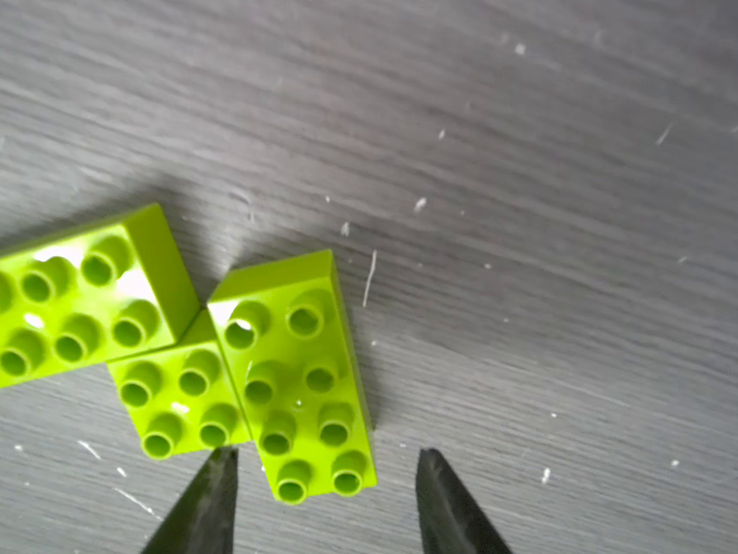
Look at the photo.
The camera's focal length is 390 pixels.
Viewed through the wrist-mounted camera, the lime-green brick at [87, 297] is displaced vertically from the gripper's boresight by 3.4 cm up.
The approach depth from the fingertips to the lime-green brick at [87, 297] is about 1.8 cm.
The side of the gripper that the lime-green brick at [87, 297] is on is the left.
